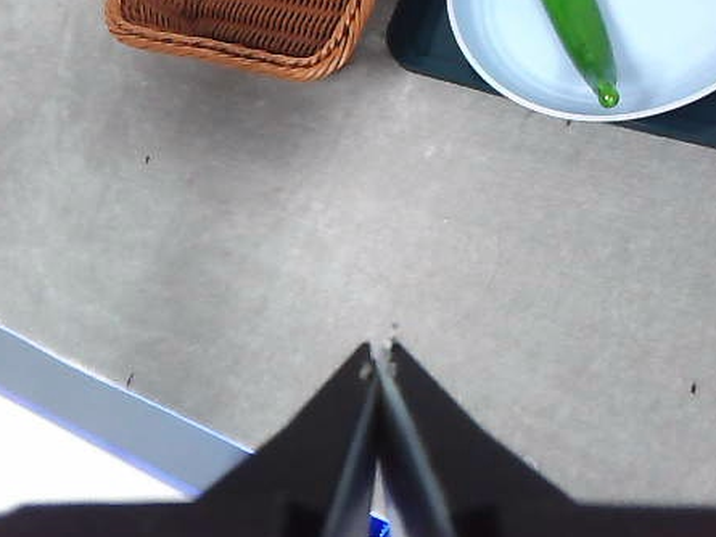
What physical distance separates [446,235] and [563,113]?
100 millimetres

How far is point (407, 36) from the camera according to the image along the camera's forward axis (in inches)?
18.79

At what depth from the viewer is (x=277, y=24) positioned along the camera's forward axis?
0.51 m

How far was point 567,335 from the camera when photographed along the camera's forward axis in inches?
16.01

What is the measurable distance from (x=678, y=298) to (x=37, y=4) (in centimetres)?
55.3

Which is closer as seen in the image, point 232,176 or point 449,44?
point 449,44

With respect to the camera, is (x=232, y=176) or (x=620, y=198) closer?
(x=620, y=198)

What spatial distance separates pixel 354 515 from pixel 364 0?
1.251 feet

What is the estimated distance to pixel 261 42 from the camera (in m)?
0.51

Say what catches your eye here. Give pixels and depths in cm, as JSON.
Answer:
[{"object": "tabletop", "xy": [174, 258], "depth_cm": 51.0}]

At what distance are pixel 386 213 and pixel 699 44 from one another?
0.680 ft

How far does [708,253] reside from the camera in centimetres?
38.9

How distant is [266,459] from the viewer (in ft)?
0.29

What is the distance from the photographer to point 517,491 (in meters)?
0.08

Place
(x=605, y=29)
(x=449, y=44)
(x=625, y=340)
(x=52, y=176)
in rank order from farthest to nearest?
(x=52, y=176) > (x=449, y=44) > (x=605, y=29) > (x=625, y=340)

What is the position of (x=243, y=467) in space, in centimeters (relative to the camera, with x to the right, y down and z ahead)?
(-1.4, 2.4, 8.9)

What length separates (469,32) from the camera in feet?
1.44

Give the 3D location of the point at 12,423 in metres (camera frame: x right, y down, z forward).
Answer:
(-0.244, 0.109, 0.531)
